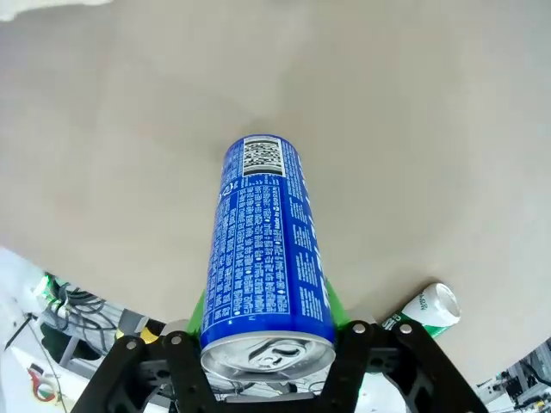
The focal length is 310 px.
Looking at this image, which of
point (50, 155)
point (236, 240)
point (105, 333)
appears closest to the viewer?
point (236, 240)

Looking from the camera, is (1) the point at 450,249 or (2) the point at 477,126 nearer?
(2) the point at 477,126

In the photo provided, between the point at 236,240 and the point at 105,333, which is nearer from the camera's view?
the point at 236,240

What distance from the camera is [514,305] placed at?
33.8cm

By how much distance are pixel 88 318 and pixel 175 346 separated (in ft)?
1.94

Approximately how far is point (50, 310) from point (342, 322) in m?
0.58

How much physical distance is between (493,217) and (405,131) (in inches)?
5.51

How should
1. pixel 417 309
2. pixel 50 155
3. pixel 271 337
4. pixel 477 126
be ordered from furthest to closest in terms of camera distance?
1. pixel 417 309
2. pixel 50 155
3. pixel 477 126
4. pixel 271 337

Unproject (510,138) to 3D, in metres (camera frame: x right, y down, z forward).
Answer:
(0.199, -0.063, 0.205)

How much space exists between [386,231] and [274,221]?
5.76 inches

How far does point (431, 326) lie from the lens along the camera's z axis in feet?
0.93

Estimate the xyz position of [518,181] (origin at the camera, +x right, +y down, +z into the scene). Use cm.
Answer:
(22.9, -2.9, 22.7)

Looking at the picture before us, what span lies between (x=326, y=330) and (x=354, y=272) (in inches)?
7.31

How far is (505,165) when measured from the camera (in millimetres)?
220

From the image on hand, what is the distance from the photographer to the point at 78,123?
215 mm

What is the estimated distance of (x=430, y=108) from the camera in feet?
0.66

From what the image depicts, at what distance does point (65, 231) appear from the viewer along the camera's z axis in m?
0.28

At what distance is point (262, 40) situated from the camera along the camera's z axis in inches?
7.14

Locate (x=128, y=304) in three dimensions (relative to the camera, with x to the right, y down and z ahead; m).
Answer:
(-0.183, 0.115, 0.346)

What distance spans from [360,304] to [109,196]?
280 millimetres

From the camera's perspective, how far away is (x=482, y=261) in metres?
0.29

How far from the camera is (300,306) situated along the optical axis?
0.12 meters
